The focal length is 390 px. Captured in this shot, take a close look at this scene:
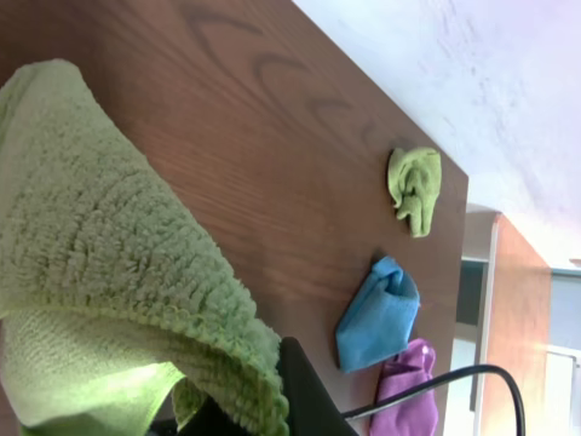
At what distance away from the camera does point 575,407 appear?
2.956 meters

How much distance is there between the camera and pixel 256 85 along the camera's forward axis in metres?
0.431

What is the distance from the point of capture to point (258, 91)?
0.433m

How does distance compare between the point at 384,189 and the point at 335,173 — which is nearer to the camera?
the point at 335,173

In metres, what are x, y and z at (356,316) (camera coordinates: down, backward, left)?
(0.142, -0.573, -0.094)

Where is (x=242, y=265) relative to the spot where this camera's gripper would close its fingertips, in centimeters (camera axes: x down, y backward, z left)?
(1.8, -32.9, 4.5)

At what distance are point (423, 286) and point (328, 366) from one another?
0.353 metres

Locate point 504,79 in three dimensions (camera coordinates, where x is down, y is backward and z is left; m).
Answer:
(-0.208, -0.606, -0.319)

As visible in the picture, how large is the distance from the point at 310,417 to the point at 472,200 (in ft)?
4.214

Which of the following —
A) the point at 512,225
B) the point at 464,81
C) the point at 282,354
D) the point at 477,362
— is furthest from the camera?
the point at 512,225

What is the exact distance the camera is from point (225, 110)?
15.63 inches

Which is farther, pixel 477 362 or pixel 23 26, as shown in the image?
pixel 477 362

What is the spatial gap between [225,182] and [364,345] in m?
0.317

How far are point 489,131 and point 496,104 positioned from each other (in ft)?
0.346

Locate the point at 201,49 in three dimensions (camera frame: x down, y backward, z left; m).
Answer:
(-0.162, -0.371, 0.086)

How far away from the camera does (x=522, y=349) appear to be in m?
1.610

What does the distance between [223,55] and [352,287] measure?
1.246 ft

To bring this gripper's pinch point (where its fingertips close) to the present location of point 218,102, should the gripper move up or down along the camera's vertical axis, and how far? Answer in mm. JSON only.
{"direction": "up", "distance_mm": 149}

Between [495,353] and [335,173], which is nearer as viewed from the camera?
[335,173]

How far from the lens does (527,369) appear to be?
1708 millimetres

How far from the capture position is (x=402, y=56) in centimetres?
58.0

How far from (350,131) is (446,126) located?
0.294 m

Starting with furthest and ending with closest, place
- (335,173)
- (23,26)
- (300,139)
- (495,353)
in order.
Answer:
(495,353) → (335,173) → (300,139) → (23,26)

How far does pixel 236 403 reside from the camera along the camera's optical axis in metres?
0.064

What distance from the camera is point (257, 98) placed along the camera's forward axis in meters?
0.431

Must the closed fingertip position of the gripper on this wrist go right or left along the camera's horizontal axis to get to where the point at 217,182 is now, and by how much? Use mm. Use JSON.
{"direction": "left", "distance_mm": 67}

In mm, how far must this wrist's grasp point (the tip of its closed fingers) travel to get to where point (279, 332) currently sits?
391
